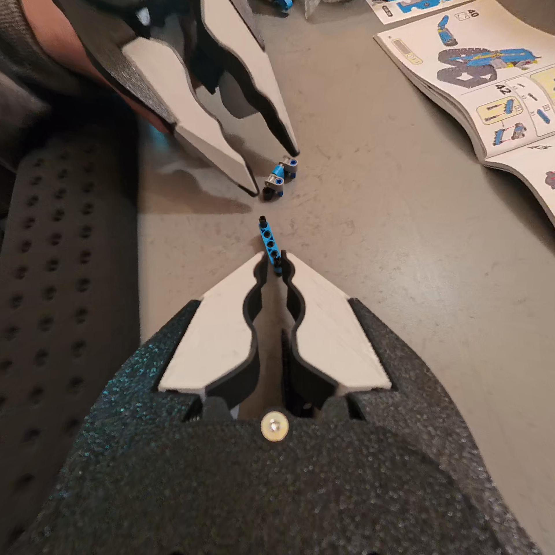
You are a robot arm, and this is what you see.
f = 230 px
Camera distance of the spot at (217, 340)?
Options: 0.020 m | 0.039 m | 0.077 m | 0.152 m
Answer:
0.077 m
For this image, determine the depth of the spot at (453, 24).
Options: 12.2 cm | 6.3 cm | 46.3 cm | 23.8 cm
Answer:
23.8 cm
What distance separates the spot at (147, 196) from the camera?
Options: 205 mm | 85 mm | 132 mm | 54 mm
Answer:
205 mm
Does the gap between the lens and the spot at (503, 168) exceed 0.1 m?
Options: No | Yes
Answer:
Yes
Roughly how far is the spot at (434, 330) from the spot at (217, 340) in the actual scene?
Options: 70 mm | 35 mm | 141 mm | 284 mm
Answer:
141 mm
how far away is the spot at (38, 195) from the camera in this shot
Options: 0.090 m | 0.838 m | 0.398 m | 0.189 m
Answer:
0.189 m
